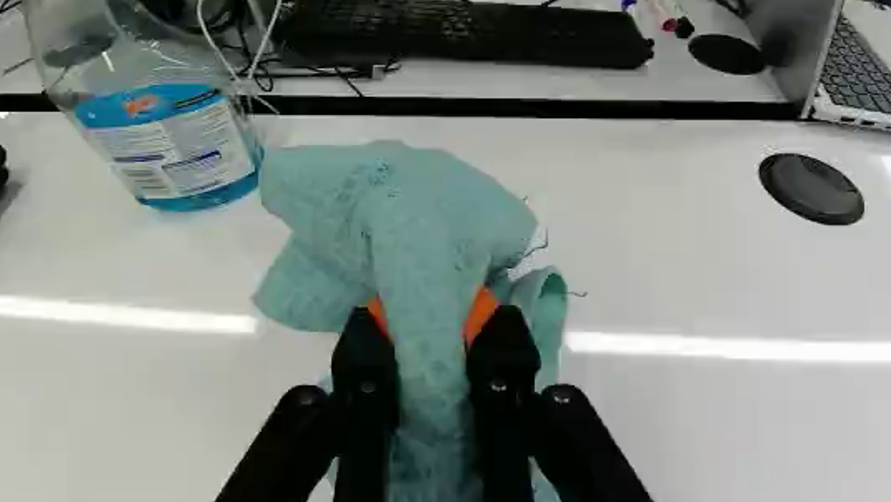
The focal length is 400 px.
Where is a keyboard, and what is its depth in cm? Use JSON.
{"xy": [332, 27], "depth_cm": 47.4}
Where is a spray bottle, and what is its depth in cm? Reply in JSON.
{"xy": [142, 87], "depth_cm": 26.8}
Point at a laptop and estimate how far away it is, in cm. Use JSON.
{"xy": [850, 62], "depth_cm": 46.8}
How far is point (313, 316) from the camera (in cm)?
17.8
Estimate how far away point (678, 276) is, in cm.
32.0
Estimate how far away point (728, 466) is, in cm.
24.1
